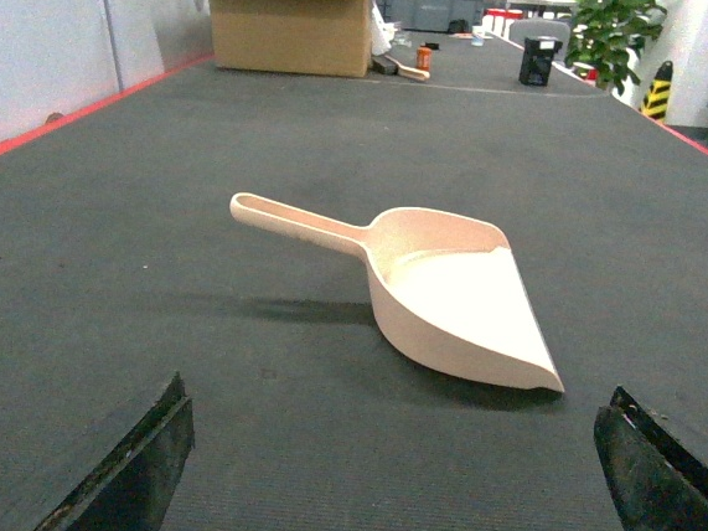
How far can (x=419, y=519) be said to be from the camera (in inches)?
11.43

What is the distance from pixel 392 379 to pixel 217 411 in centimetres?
13.1

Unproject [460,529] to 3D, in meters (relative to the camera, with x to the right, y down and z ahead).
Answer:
(0.062, 0.153, 0.286)

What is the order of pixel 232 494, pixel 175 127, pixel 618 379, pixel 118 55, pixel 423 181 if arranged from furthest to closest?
pixel 118 55 > pixel 175 127 > pixel 423 181 > pixel 618 379 > pixel 232 494

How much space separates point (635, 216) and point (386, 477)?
21.87 inches

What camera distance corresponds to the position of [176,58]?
1495mm

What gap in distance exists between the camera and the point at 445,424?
35.0cm

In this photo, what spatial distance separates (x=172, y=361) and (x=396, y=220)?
24.6 centimetres

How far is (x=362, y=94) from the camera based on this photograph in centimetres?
134.3

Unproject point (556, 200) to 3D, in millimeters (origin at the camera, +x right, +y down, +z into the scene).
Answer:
(296, -95, 724)

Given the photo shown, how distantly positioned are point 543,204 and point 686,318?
28.7 centimetres

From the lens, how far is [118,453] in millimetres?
77

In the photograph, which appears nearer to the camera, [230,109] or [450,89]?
[230,109]

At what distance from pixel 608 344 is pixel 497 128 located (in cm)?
74.4

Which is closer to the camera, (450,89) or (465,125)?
(465,125)

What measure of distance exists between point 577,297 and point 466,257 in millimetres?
119

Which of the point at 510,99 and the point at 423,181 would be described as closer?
the point at 423,181

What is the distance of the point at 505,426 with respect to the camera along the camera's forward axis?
1.147ft

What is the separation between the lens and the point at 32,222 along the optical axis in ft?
1.969

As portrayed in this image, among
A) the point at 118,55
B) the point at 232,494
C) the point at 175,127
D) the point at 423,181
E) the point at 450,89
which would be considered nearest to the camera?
the point at 232,494

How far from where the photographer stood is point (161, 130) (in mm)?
983

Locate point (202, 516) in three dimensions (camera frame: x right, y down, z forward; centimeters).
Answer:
(-8.7, 14.6, 28.8)

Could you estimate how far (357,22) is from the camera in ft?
4.646
